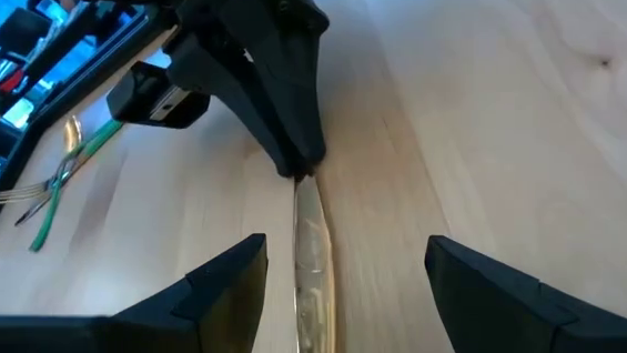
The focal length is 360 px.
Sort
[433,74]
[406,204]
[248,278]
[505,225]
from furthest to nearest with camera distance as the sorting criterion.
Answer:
[433,74] > [406,204] > [505,225] > [248,278]

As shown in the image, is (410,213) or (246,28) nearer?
(410,213)

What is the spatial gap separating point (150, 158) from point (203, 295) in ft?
0.893

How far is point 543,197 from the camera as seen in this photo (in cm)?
12.1

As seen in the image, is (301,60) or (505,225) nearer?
(505,225)

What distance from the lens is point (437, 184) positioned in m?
0.144

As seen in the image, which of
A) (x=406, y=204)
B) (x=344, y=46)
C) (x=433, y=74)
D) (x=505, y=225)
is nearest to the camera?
(x=505, y=225)

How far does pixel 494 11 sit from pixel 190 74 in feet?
0.500

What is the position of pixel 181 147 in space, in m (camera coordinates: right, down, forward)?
(-0.107, -0.024, 0.287)

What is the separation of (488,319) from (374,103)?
0.431 feet

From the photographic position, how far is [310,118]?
178 millimetres

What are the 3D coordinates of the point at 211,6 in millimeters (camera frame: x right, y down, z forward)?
(-51, -85, 179)

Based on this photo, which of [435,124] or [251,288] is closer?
[251,288]

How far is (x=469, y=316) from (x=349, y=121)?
0.127 meters

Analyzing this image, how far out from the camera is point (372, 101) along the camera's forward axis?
7.43 inches

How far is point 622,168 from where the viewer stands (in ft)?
0.371

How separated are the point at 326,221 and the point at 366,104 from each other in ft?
0.218

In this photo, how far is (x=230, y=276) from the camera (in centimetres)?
7.6

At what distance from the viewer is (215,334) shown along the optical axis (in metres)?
0.066

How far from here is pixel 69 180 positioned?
39.5cm

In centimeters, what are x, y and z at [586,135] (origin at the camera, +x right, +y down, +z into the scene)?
(9.2, -1.4, 12.3)

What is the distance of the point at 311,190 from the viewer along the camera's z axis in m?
0.174
